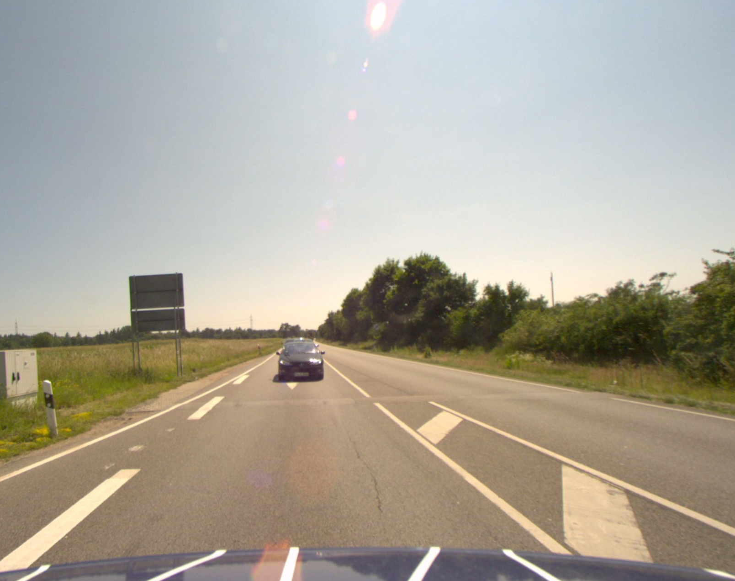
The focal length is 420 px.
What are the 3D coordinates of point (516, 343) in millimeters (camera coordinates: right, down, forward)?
(8048, 3019, 24861)

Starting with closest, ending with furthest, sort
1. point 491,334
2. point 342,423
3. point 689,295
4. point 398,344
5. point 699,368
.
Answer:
point 342,423 < point 699,368 < point 689,295 < point 491,334 < point 398,344

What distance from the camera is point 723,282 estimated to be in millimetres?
14468

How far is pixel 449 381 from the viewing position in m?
14.7

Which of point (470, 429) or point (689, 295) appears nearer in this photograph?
point (470, 429)

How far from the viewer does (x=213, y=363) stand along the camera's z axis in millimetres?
25578

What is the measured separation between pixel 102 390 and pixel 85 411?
118 inches

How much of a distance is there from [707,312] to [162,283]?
740 inches

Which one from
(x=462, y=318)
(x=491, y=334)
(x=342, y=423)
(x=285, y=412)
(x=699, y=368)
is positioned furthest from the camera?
(x=462, y=318)

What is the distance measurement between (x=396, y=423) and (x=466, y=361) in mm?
16311

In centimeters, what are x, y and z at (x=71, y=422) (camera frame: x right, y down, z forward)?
(-635, 277, 773)

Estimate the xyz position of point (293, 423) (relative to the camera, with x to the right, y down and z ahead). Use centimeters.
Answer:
(-145, 257, 769)

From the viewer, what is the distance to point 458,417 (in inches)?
333

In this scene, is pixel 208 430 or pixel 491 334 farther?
pixel 491 334

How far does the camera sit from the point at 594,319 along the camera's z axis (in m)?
19.1

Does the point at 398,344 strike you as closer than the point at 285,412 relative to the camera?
No

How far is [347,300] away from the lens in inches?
2999

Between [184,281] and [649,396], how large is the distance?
15822mm

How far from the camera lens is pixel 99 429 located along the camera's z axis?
23.5 ft

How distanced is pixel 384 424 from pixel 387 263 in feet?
157

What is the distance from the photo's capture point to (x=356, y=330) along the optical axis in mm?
72221

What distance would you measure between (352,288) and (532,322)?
170ft

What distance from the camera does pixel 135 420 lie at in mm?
8216
